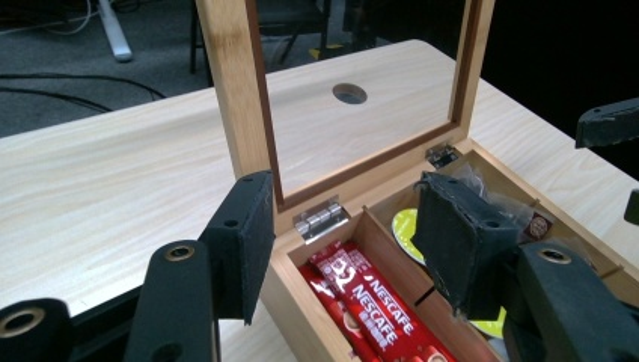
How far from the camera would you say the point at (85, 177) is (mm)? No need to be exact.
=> Roughly 300 mm
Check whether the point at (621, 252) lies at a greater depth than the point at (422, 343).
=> Yes
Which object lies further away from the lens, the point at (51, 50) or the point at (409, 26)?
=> The point at (51, 50)
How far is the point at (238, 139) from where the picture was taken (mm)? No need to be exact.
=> Roughly 167 mm
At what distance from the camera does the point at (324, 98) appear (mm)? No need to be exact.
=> Roughly 203 mm
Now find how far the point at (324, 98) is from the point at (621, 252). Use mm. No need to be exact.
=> Roughly 376 mm
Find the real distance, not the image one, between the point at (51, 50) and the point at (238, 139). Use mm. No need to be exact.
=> Roughly 1756 mm
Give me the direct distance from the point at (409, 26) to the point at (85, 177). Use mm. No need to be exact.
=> Roughly 307 mm
